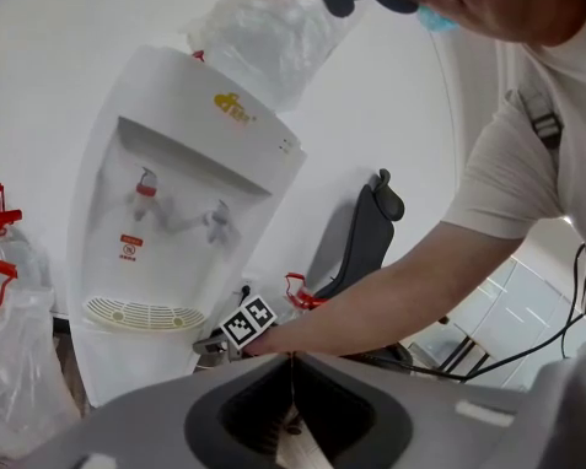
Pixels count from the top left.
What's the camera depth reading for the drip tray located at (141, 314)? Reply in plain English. The image puts the drip tray located at (141, 314) at a depth of 25.4 cm.
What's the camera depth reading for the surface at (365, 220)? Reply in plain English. The image puts the surface at (365, 220) at a depth of 81.0 cm.
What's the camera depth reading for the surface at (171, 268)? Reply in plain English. The image puts the surface at (171, 268) at a depth of 28.6 cm.
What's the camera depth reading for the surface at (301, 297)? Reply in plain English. The image puts the surface at (301, 297) at a depth of 63.0 cm.
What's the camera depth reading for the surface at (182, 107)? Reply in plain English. The image puts the surface at (182, 107) at a depth of 18.8 cm.
